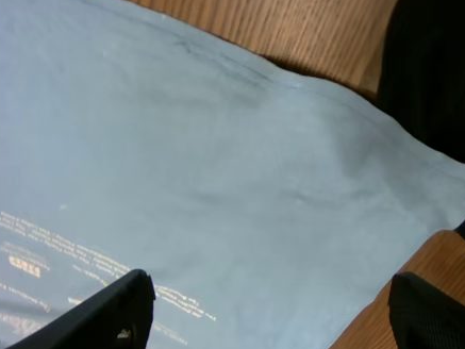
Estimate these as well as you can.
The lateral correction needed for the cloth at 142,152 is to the left.
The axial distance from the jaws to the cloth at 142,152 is 177 millimeters.
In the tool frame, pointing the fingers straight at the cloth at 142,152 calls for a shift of 102 millimeters to the left and 34 millimeters down.
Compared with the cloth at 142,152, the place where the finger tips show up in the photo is lower.
